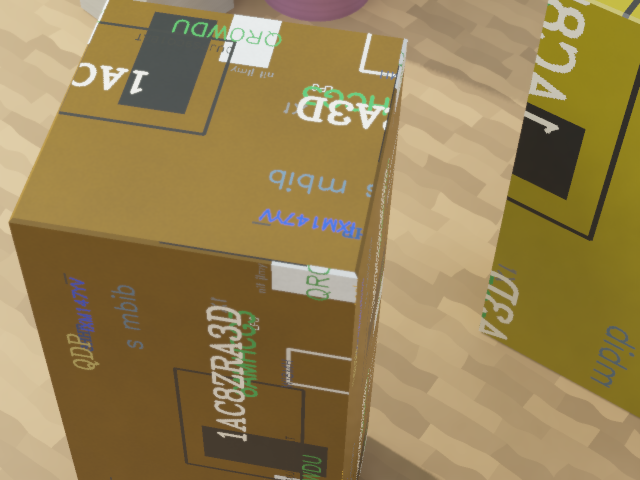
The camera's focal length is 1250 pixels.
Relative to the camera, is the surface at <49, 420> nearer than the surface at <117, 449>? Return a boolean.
False
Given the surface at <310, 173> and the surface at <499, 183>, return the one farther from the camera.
The surface at <499, 183>.
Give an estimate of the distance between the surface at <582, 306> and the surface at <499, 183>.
0.106m.
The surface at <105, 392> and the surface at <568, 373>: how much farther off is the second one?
0.150m.
